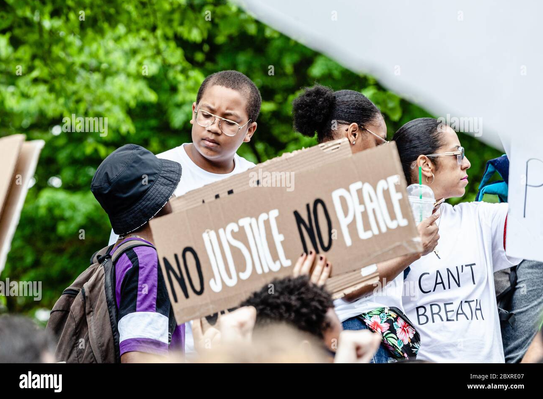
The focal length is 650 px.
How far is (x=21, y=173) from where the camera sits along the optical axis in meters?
1.80

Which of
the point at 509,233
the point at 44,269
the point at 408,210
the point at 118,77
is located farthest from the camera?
the point at 44,269

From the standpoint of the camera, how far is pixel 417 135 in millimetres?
3129

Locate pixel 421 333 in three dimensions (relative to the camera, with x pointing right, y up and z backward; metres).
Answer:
(0.65, -0.58, -2.80)

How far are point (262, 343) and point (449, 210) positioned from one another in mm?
1584

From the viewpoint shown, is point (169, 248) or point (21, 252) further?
point (21, 252)

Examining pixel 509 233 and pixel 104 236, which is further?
pixel 104 236

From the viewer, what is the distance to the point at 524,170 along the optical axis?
244 centimetres

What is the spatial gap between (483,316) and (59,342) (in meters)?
1.75

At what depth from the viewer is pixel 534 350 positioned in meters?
2.23

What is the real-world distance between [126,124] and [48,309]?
3.42 meters

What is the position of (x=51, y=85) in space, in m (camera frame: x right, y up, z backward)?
(-2.21, 1.14, -6.51)

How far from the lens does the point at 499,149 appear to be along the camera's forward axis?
719 centimetres

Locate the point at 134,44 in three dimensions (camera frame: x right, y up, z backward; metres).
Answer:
(-1.60, 1.81, -7.57)

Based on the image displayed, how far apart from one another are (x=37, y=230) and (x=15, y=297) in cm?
106

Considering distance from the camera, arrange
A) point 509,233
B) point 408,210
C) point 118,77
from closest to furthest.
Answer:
point 408,210, point 509,233, point 118,77

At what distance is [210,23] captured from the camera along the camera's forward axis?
7.68m

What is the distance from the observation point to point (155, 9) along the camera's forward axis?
22.5 feet

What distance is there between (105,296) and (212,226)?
0.47m

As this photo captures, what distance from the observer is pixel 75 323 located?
2.18 m

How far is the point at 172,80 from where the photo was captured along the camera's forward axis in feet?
26.2

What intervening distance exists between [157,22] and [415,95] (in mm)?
2841

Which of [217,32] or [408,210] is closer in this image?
[408,210]
